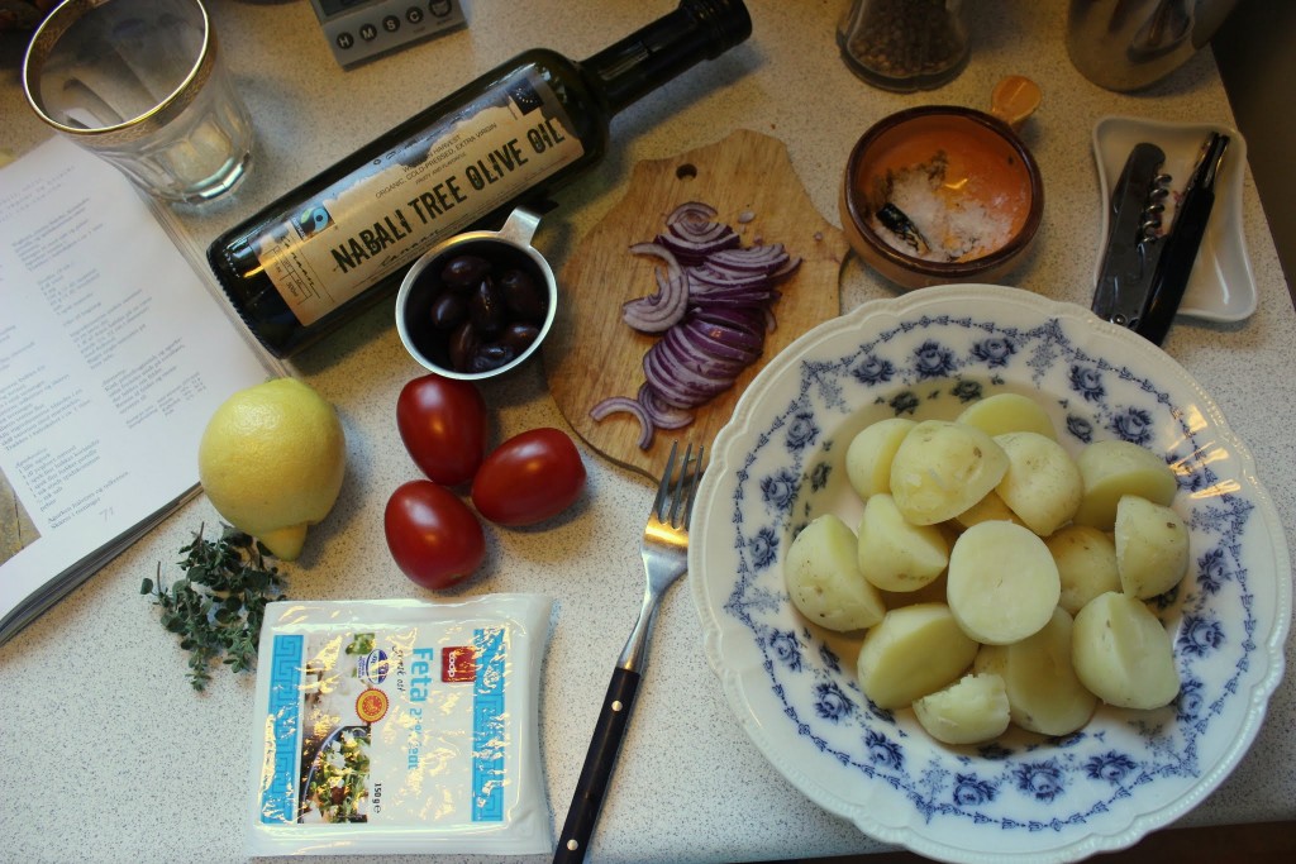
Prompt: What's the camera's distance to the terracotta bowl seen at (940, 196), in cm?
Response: approx. 61.3cm

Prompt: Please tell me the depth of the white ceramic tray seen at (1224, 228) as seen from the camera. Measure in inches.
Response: approx. 23.9in

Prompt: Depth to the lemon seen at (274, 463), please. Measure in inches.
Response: approx. 21.4in

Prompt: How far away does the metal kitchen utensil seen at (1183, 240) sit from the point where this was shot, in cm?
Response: approx. 58.5cm

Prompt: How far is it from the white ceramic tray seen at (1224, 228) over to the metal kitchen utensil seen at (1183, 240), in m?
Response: approx. 0.041m

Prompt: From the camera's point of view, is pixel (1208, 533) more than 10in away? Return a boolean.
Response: true

